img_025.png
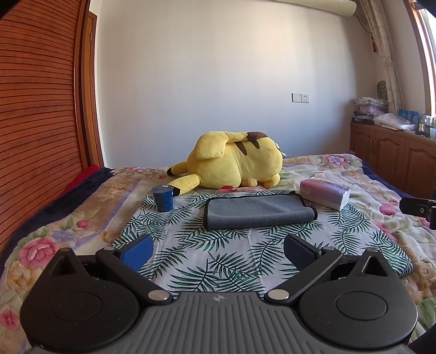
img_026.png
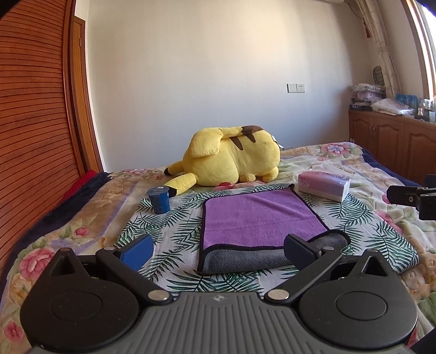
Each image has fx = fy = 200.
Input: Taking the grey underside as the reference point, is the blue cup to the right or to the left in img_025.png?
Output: Left.
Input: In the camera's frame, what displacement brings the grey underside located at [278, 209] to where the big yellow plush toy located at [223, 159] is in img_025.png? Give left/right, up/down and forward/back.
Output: 14.5 centimetres to the left, 16.7 centimetres up, 21.4 centimetres forward.
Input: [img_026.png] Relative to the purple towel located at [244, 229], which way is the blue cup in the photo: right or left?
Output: Left.
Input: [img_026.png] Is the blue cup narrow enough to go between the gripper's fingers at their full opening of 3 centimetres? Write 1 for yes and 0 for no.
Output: 0
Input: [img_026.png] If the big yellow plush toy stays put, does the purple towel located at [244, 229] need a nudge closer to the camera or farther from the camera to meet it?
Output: Farther.
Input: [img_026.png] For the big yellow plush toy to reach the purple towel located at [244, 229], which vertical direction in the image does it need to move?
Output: Down.
